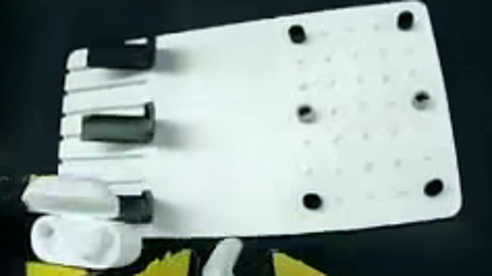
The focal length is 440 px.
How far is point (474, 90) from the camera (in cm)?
27.8
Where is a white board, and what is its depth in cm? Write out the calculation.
Position in the image: (231, 164)
Opposite edges: (242, 24), (266, 235)
Apparent size = sqrt((266 - 242)**2 + (235 - 24)**2) = 212 px
True size ~ 15.6 cm
Distance = focal length * true size / apparent size = 440 * 15.6 / 212 = 32.4 cm
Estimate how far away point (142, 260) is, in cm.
29.9
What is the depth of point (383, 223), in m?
0.262
